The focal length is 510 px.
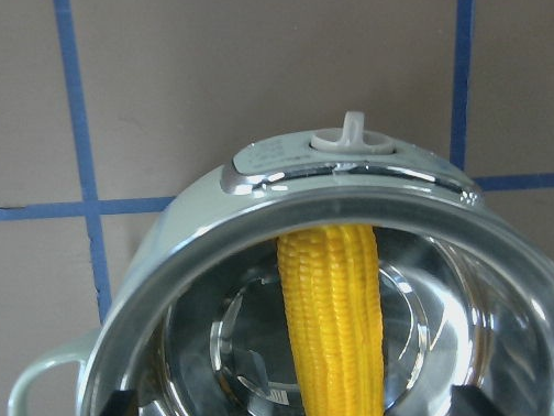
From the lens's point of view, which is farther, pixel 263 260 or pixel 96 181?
pixel 96 181

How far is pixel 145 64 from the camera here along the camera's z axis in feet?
0.971

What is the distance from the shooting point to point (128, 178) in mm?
312

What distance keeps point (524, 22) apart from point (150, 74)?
220 millimetres

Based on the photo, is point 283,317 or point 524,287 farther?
point 283,317

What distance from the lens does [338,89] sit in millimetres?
306

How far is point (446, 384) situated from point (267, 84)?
200mm

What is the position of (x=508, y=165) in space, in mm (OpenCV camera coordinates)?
(143, -26, 323)

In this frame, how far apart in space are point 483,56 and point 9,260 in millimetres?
319

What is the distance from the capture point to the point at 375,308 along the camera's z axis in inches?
9.76

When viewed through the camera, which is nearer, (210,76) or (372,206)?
(372,206)

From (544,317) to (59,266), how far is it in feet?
0.904

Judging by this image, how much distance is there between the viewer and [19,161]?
306 millimetres

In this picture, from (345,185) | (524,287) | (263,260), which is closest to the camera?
(345,185)

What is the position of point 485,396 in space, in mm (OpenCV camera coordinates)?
(56, 50, 138)

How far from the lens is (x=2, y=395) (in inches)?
13.63

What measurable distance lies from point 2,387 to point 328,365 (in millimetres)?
241

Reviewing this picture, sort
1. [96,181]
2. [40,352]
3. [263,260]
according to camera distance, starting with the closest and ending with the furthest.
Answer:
[263,260], [96,181], [40,352]

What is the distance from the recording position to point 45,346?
339mm

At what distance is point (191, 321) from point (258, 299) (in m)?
0.041

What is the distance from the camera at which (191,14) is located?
0.953ft

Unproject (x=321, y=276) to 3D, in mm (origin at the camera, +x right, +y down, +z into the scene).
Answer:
(21, 32, 237)

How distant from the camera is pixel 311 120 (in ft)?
1.016
